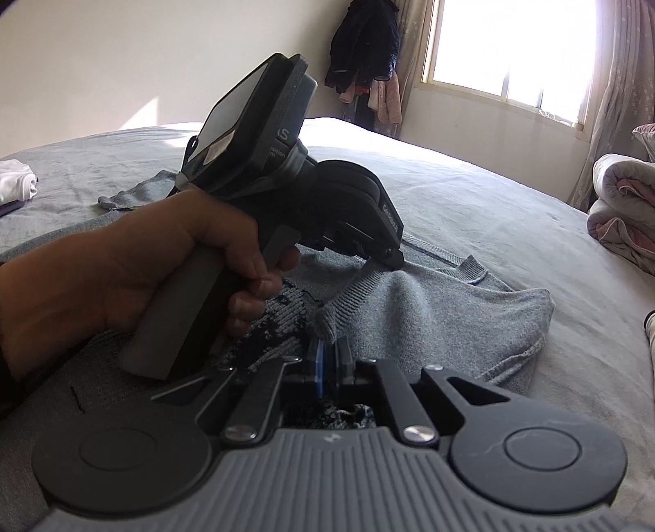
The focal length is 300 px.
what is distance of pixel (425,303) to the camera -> approx. 21.6 centimeters
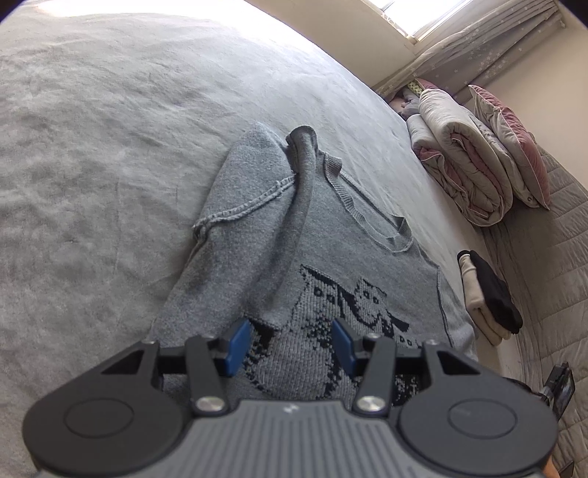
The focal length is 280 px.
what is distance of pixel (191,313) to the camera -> approx. 14.9 centimeters
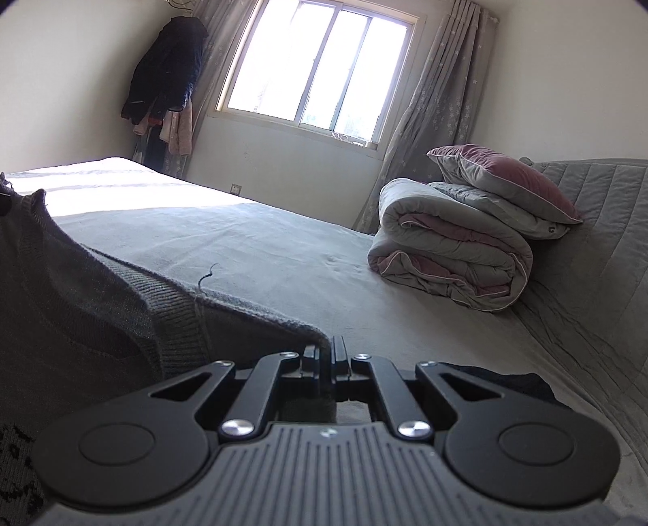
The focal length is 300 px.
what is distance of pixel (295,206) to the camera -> approx. 228.0 centimeters
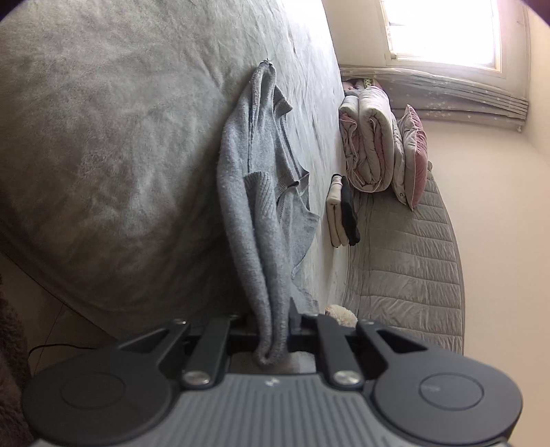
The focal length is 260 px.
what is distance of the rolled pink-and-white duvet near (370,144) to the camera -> approx. 117.7 centimeters
